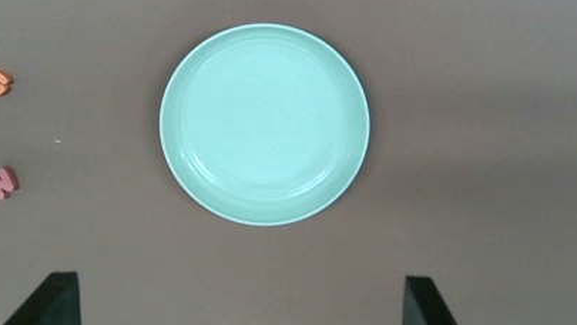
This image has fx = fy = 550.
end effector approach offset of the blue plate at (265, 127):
0.38 meters
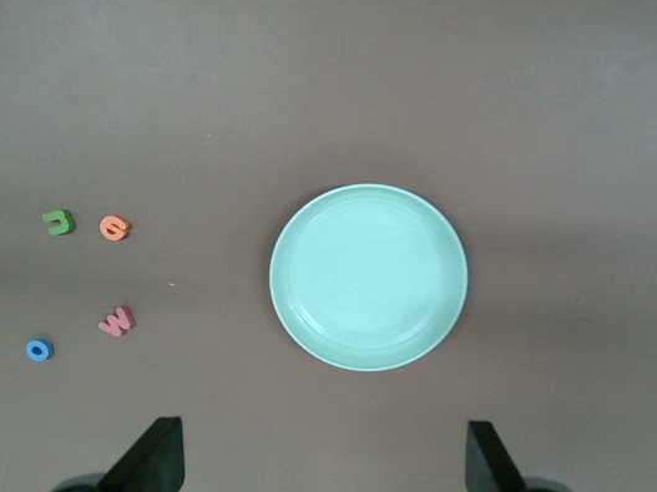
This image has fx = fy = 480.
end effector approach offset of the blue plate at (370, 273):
0.34 meters
